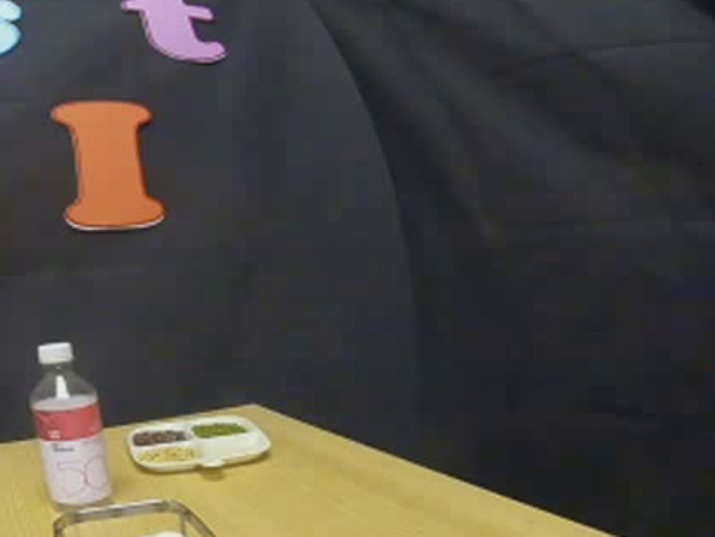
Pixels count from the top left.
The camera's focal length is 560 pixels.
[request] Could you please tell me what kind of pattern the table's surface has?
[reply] Light wood grain
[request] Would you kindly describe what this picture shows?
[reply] A table holds a bottle with a red and white label, a pale divided tray of small food-like pieces and part of a clear container, in front of a dark cloth with colourful letters.
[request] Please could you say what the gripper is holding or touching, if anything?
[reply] Nothing visible; no gripper in view
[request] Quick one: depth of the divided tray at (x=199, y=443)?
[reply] 55.5 centimeters.
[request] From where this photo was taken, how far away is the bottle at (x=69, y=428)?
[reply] 40.0 centimeters.
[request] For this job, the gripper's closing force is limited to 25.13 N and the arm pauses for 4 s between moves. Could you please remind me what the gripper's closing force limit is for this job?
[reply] The gripper's closing force is limited to 25.13 N.
